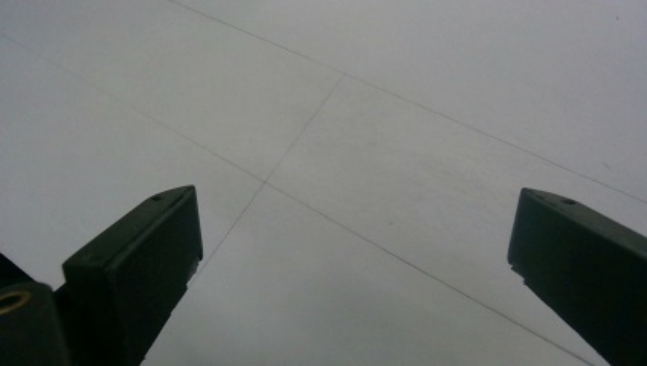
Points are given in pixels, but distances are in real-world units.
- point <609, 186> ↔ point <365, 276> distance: 14 cm
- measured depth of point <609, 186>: 18 cm
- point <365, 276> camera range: 17 cm
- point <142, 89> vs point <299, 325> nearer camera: point <299, 325>
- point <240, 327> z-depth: 16 cm
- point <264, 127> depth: 21 cm
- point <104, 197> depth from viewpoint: 20 cm
